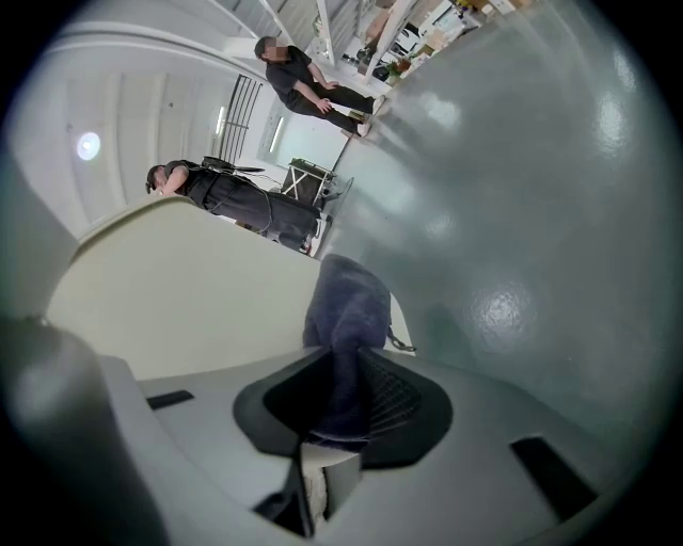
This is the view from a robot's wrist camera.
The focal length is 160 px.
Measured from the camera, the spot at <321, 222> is 4.0 feet away.
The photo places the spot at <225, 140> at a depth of 11.1 feet.
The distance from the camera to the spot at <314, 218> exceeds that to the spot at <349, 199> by 0.8 feet.
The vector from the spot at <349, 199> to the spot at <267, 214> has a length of 2.0 feet.
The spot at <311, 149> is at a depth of 14.5 feet.
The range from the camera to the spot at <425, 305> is 0.7 feet.
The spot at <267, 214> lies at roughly 3.6 feet from the camera.
